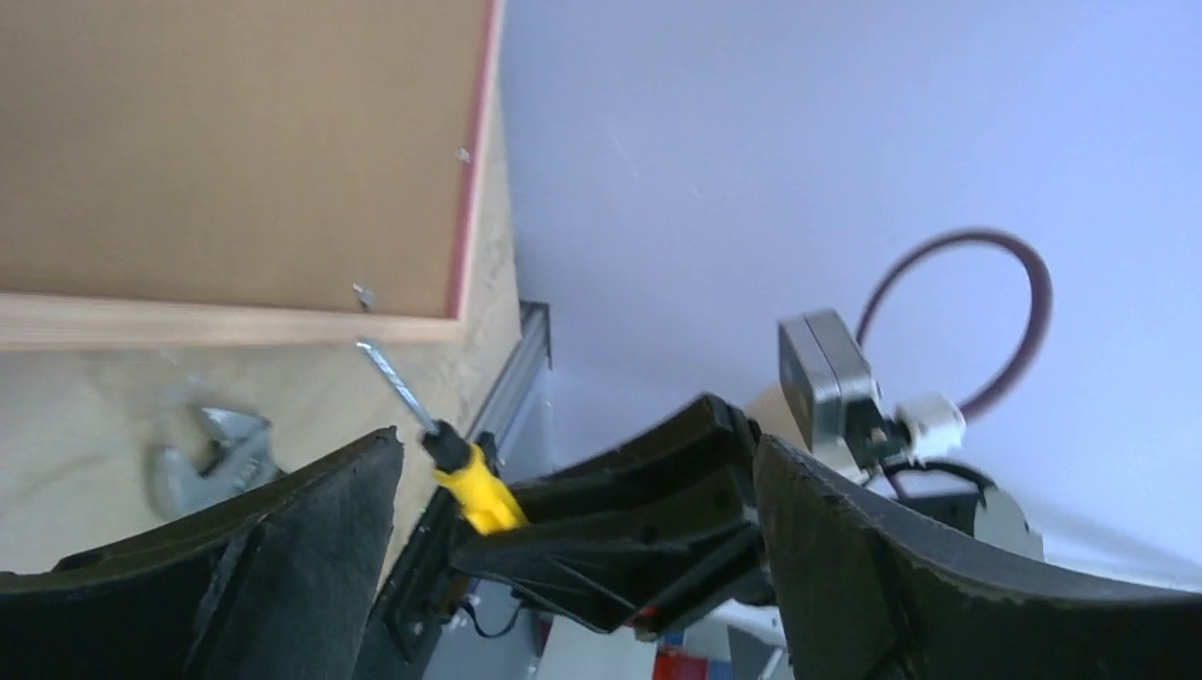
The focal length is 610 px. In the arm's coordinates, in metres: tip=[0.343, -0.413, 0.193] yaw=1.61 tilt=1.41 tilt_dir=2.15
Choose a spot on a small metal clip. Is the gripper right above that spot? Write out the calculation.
Small metal clip: pixel (364, 296)
Where the gripper would land: (10, 389)
Gap right in the picture ≈ 0.171 m
Gap up in the picture ≈ -0.010 m (measured in the arm's xy plane; from this camera angle, the point appears above the landing spot)
Picture right, in the arm's axes = (cos(yaw), sin(yaw)) = (cos(1.61), sin(1.61)) = (-0.039, 0.999)
Picture up, in the arm's axes = (-sin(yaw), cos(yaw)) = (-0.999, -0.039)
Move = gap right * picture right + gap up * picture up = 0.171 * (-0.039, 0.999) + (-0.010) * (-0.999, -0.039) = (0.003, 0.171) m
New position = tip + move = (0.343, -0.413) + (0.003, 0.171) = (0.346, -0.242) m
Length of the move = sqrt(0.003^2 + 0.171^2) = 0.171 m
Lined up (within 0.02 m)? 0.171 >= 0.02, so no
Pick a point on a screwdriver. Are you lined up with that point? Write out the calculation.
Screwdriver: pixel (459, 475)
Where the gripper would land: (10, 389)
Gap right in the picture ≈ 0.051 m
Gap up in the picture ≈ -0.043 m
Picture right, in the arm's axes = (cos(yaw), sin(yaw)) = (cos(1.61), sin(1.61)) = (-0.039, 0.999)
Picture up, in the arm's axes = (-sin(yaw), cos(yaw)) = (-0.999, -0.039)
Move = gap right * picture right + gap up * picture up = 0.051 * (-0.039, 0.999) + (-0.043) * (-0.999, -0.039) = (0.041, 0.053) m
New position = tip + move = (0.343, -0.413) + (0.041, 0.053) = (0.384, -0.360) m
Length of the move = sqrt(0.041^2 + 0.053^2) = 0.067 m
Lined up (within 0.02 m)? 0.067 >= 0.02, so no
